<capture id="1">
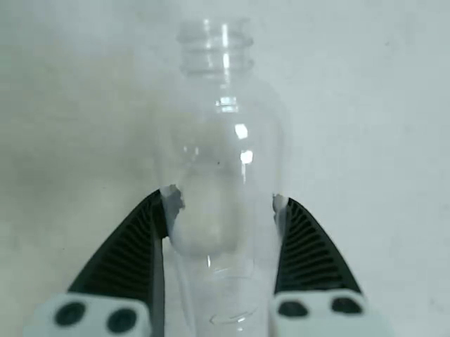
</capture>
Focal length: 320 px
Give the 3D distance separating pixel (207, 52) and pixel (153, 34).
My estimate is 0.022 metres.
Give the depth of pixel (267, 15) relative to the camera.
About 0.127 metres from the camera.
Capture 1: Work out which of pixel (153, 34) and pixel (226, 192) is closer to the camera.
Pixel (153, 34) is the nearer one.
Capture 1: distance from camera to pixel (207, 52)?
Somewhere near 0.128 metres.
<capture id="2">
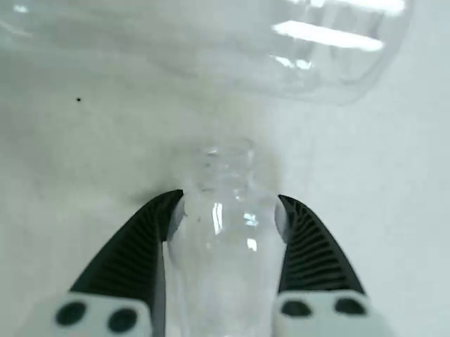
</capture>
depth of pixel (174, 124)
About 0.131 metres.
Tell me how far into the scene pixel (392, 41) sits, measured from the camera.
Approximately 0.127 metres.
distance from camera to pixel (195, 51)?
Approximately 0.123 metres.
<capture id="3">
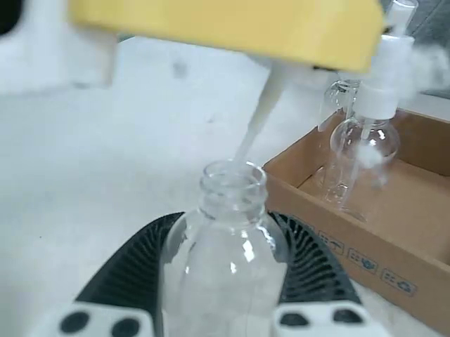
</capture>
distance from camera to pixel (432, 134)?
Its depth is about 0.280 metres.
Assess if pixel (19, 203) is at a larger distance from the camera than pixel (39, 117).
no
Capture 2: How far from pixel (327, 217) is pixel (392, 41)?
roughly 0.078 metres
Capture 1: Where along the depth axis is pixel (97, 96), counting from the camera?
0.126 metres.
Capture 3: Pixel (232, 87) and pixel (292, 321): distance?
That's roughly 0.435 metres.
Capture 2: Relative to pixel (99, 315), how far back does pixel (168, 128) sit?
Pixel (168, 128) is farther by 0.059 metres.
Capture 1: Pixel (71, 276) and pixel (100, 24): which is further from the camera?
Pixel (71, 276), it's more distant.
